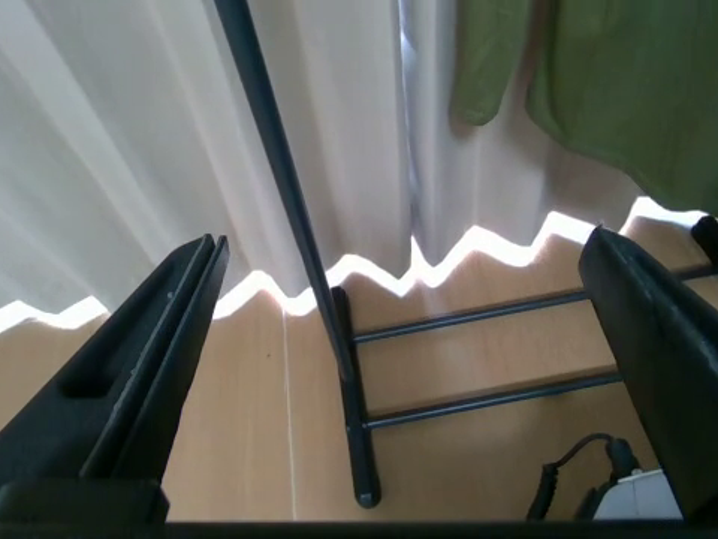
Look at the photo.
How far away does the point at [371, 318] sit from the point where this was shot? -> 966 millimeters
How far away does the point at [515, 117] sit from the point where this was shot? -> 732 millimeters
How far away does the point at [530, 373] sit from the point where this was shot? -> 856 millimeters
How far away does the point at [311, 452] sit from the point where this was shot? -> 832 millimeters
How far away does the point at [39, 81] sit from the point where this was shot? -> 598 millimeters
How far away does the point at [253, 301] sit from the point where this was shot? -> 1017 millimeters
